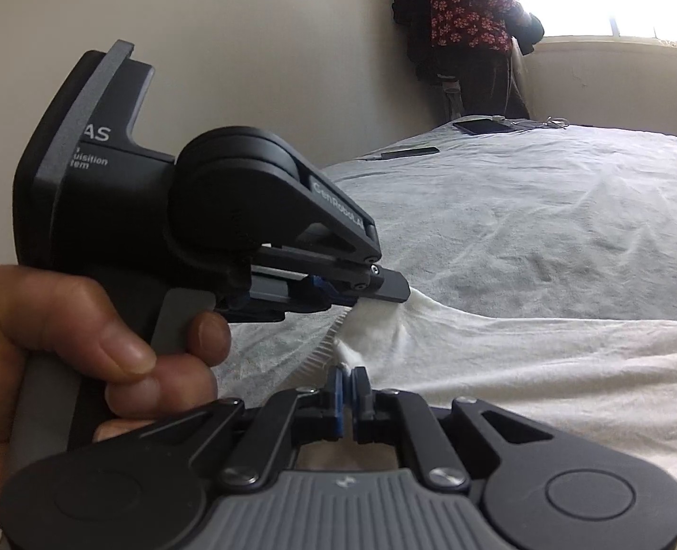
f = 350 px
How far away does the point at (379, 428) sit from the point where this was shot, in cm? 8.9
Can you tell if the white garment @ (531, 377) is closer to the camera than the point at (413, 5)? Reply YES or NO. YES
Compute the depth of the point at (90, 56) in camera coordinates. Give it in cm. 8.6
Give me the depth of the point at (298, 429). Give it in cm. 8.8
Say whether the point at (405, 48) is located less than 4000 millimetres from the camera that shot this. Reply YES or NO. YES
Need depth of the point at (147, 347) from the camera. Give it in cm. 8.3
